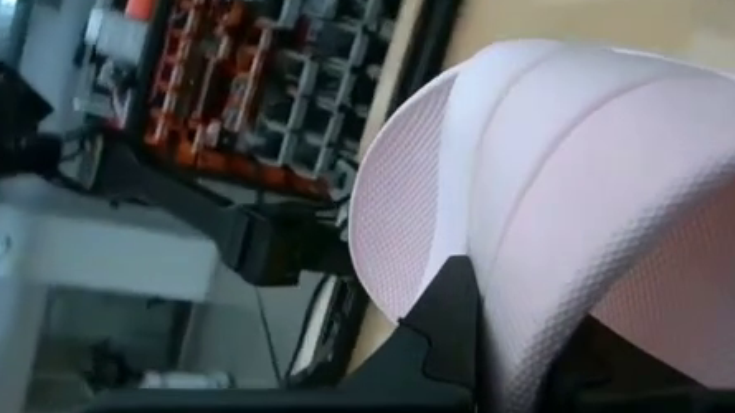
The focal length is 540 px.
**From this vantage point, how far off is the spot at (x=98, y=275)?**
520.6 centimetres.

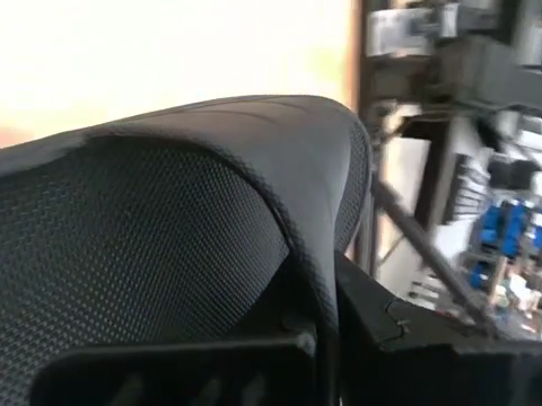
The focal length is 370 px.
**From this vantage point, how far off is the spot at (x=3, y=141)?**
14.3 centimetres.

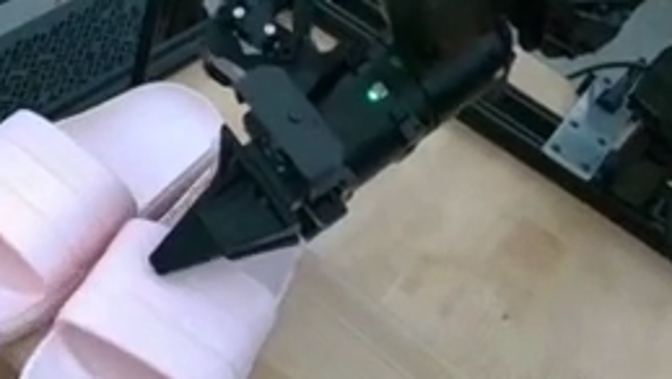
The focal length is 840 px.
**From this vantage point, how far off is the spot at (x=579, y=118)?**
89.6 centimetres.

